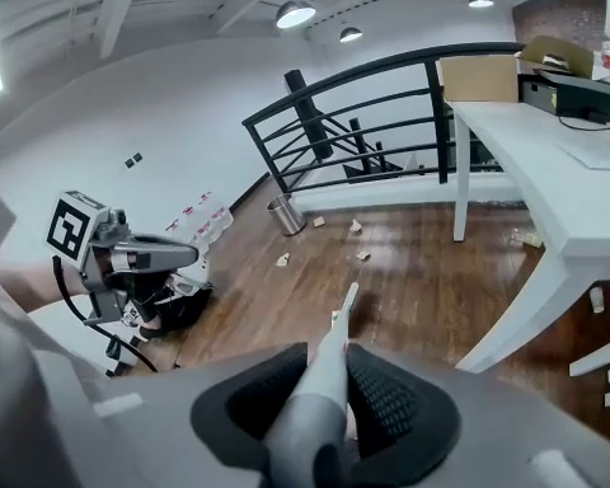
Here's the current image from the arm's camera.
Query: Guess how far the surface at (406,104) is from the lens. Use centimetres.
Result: I'd estimate 435.2 centimetres.
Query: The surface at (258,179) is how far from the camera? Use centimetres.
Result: Estimated at 333.9 centimetres.
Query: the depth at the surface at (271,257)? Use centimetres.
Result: The surface at (271,257) sits about 159.5 centimetres away.
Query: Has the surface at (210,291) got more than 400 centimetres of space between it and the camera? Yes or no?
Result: no
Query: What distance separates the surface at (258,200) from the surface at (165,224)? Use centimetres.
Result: About 128.7 centimetres, straight-line.
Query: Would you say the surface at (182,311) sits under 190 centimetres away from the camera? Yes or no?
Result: yes
